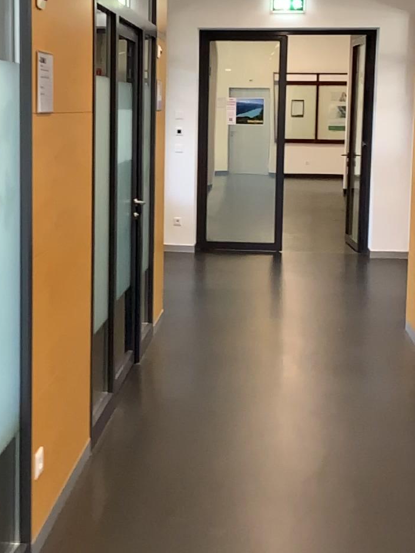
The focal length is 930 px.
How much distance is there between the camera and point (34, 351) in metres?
3.51

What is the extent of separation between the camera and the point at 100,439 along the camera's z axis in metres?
4.49

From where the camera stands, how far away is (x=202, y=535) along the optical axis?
3.56 m

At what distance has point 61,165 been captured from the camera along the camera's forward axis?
3.62 metres

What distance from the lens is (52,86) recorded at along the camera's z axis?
346cm
